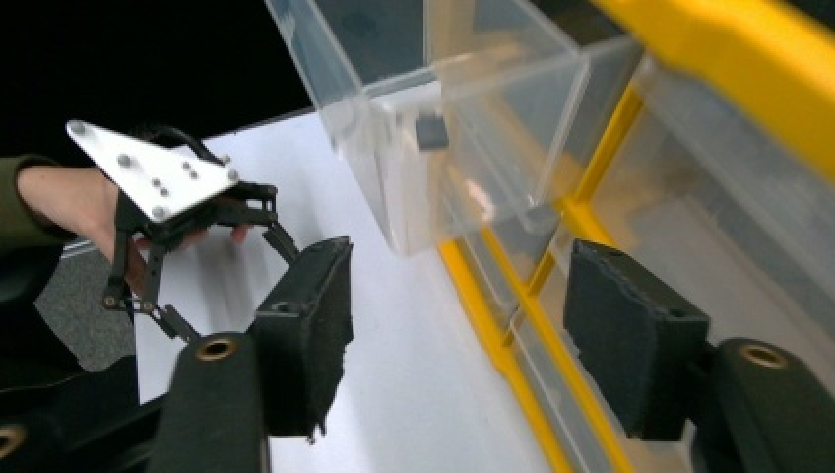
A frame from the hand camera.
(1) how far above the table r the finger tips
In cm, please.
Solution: I'd estimate 27.6 centimeters.
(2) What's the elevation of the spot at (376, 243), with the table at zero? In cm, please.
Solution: Its height is 0.0 centimeters.
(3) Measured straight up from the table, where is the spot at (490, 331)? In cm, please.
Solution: It's 2.6 centimeters up.
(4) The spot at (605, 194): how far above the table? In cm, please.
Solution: Its height is 23.2 centimeters.
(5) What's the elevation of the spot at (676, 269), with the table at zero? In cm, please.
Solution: Its height is 23.1 centimeters.
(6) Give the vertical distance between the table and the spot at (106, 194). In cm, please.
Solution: Its height is 12.2 centimeters.
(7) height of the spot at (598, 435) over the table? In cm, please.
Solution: It's 11.7 centimeters up.
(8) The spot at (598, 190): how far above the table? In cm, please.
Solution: It's 23.1 centimeters up.
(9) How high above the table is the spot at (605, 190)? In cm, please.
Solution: Its height is 23.3 centimeters.
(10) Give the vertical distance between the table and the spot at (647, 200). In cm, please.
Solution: Its height is 24.5 centimeters.
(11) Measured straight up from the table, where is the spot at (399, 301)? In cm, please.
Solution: It's 0.0 centimeters up.
